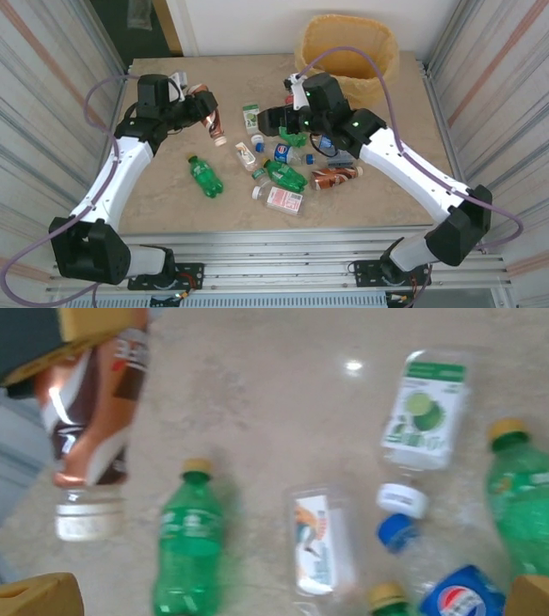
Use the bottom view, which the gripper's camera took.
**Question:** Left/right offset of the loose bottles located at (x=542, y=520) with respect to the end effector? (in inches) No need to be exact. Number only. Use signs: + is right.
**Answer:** 7

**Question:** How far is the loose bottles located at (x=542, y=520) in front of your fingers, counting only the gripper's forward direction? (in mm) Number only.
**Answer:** 166

